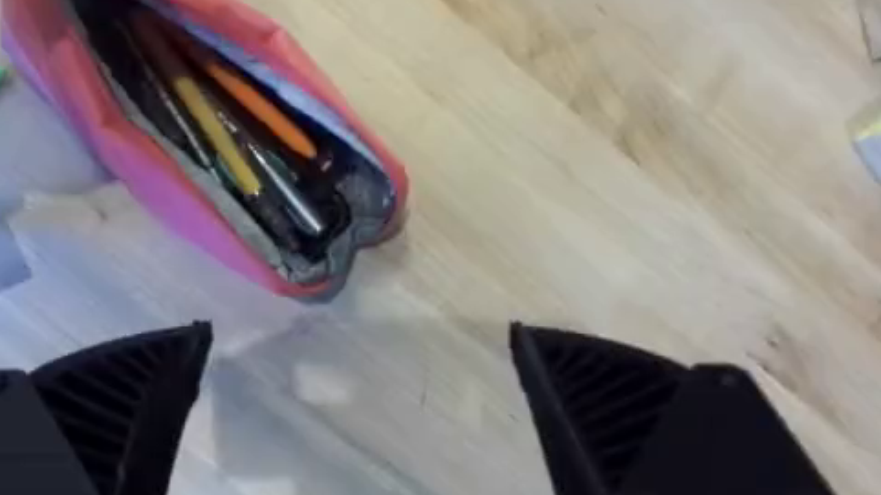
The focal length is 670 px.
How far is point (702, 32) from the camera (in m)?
0.391
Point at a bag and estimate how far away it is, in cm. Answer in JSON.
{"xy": [132, 43], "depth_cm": 33.4}
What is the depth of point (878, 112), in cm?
39.7
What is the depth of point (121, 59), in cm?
33.2
